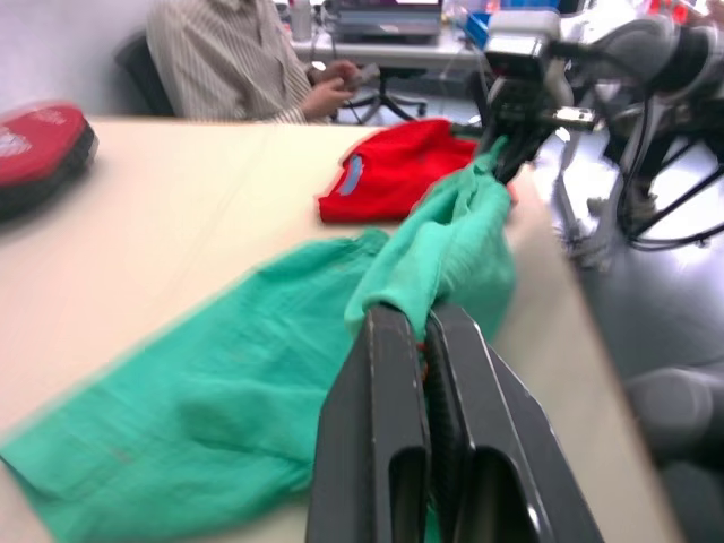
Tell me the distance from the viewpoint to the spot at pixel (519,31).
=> 12.3 inches
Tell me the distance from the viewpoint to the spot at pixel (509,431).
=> 2.4 inches
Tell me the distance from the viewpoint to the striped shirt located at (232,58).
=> 36.4 inches
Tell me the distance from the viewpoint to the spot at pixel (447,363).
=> 2.8 inches
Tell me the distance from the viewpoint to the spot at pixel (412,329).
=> 3.2 inches
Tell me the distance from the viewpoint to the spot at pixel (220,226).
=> 21.5 inches
